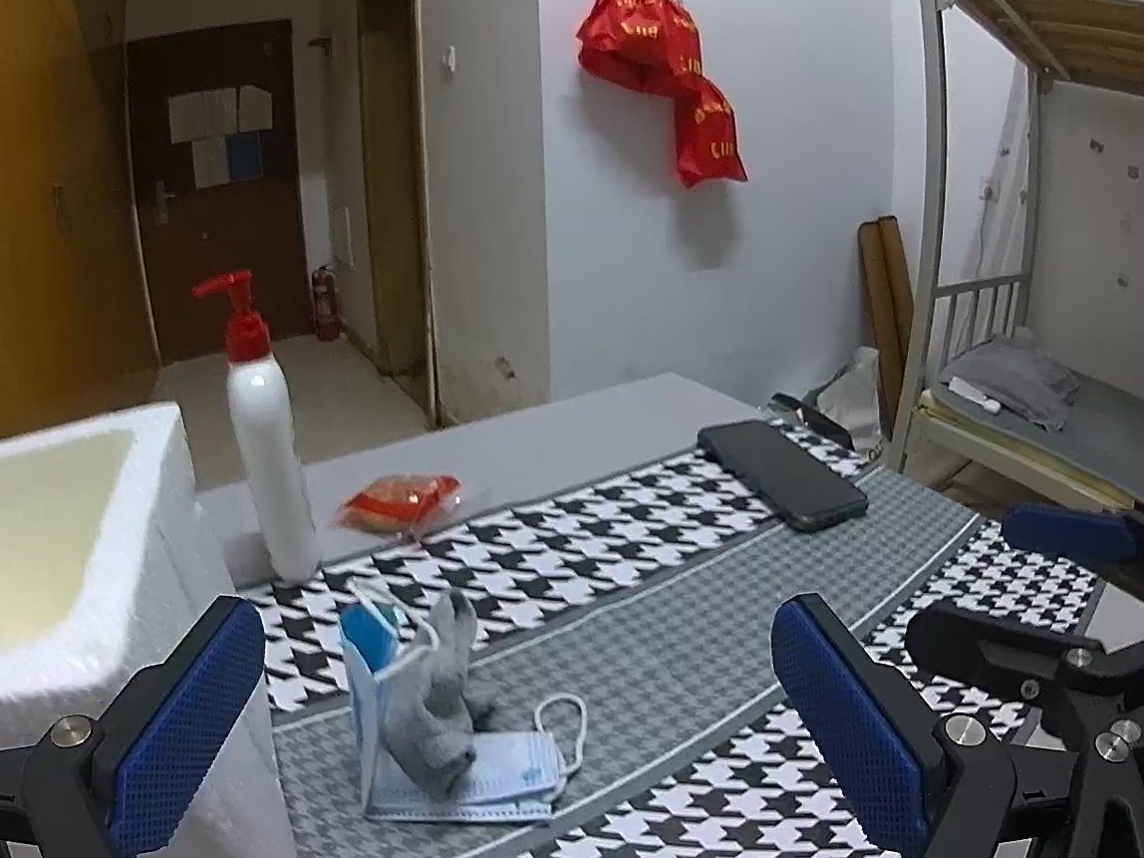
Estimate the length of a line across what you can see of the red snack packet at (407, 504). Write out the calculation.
Actual span ≈ 8.7 cm
Edge pixels: (339, 507), (455, 503)
Span in pixels = √((455 - 339)² + (507 - 503)²) = 116 px
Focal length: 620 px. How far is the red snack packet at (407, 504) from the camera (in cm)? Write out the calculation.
Distance = focal length × actual span / span in pixels = 620 × 8.7 / 116 = 46.5 cm
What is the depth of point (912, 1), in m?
1.595
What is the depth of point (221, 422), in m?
2.593
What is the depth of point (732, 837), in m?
0.206
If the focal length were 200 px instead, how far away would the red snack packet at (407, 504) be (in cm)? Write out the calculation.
Distance = focal length × actual span / span in pixels = 200 × 8.7 / 116 = 15.0 cm
